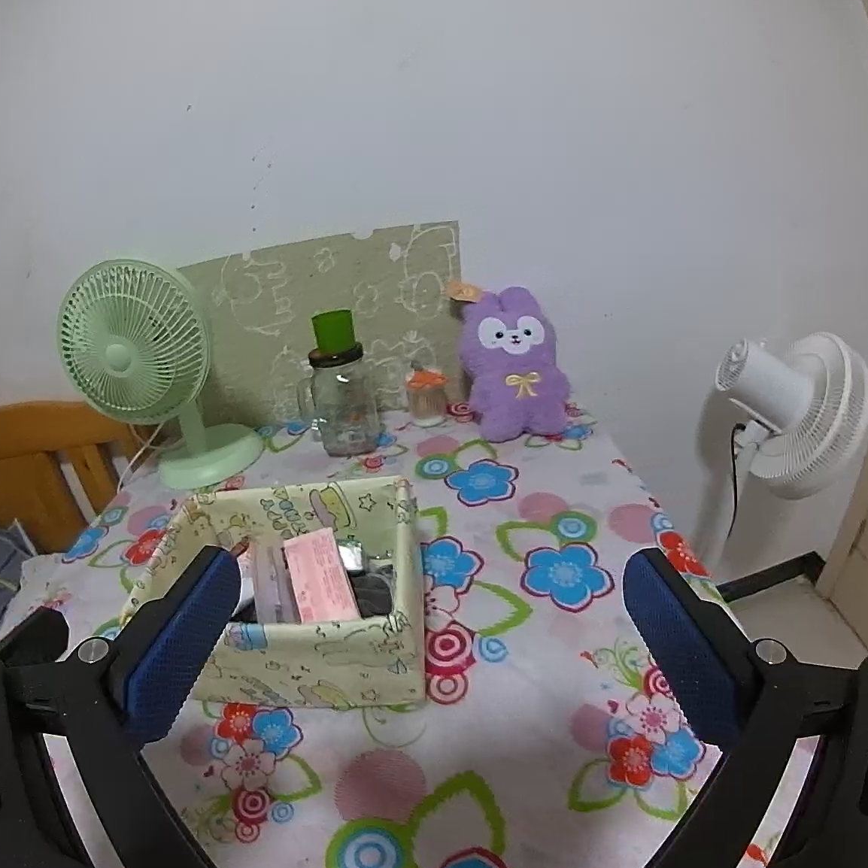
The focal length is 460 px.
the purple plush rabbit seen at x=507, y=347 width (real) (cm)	12.1
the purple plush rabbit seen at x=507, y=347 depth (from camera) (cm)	59.4
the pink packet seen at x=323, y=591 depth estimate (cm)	28.7
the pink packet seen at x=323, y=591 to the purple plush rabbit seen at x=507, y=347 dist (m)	0.408
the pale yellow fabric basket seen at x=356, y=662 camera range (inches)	9.5
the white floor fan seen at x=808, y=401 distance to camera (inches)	21.3
